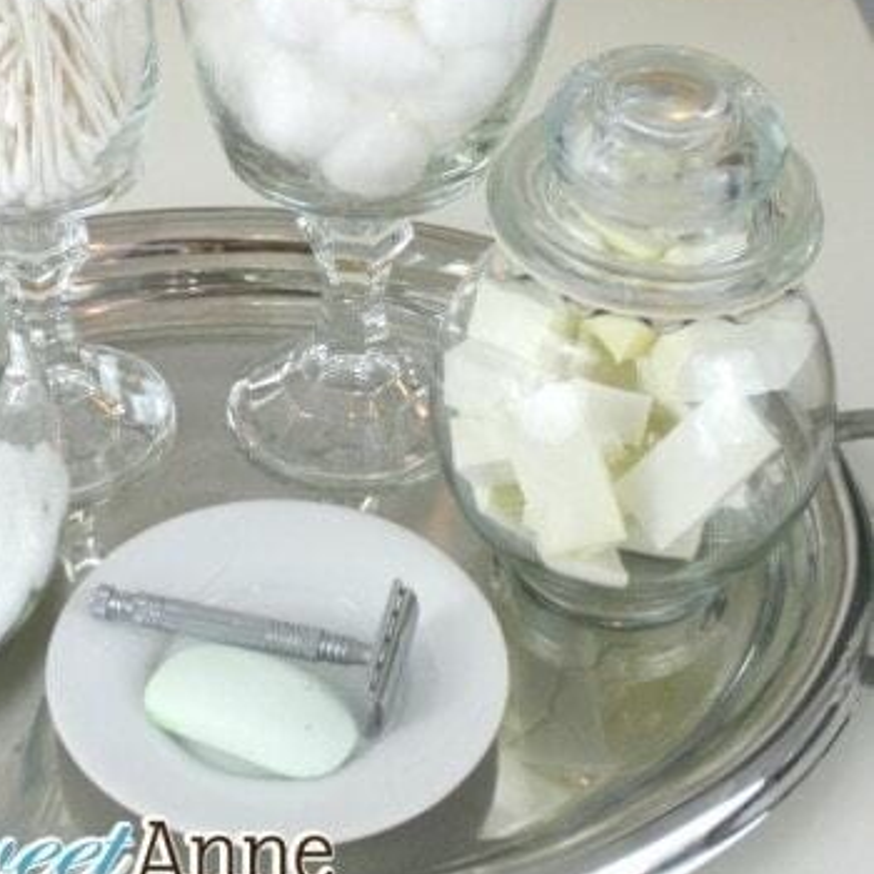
Depth reading at the small white dish?
a) 49.6 centimeters
b) 100.5 centimeters
Answer: b) 100.5 centimeters
As seen in the photo, which lies farther from the camera: the surface at (151,318) or the surface at (340,707)?
a) the surface at (340,707)
b) the surface at (151,318)
Answer: b) the surface at (151,318)
What's the 3D distance the soap cube seen at (563,478) to the small white dish seen at (300,590)?
a) 15.2 centimeters
b) 9.0 centimeters
Answer: b) 9.0 centimeters
How far from the camera would you say the soap cube seen at (563,478) is?
a) 413.2 centimeters
b) 46.7 centimeters
c) 199.7 centimeters
d) 96.6 centimeters
Answer: d) 96.6 centimeters
Work out how far the white soap cube seen at (695,468) is from the camera's viewpoint.
a) 52.5 centimeters
b) 96.4 centimeters
Answer: b) 96.4 centimeters
Depth of the surface at (533,643) from the viewer?
a) 142.5 centimeters
b) 200.9 centimeters
c) 101.1 centimeters
d) 71.7 centimeters
Answer: c) 101.1 centimeters
